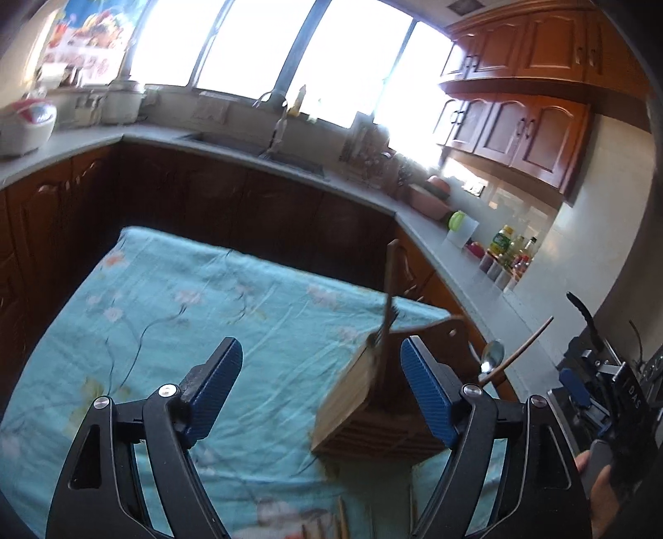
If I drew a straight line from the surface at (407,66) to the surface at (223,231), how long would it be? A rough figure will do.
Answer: Around 171 cm.
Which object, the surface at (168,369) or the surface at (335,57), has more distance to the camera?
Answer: The surface at (335,57).
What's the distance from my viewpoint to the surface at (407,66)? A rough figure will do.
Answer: Around 133 cm.
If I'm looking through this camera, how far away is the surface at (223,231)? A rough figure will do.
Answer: Around 117 cm.
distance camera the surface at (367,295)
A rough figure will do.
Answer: Around 53 cm.
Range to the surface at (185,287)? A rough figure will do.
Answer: Around 36 cm.
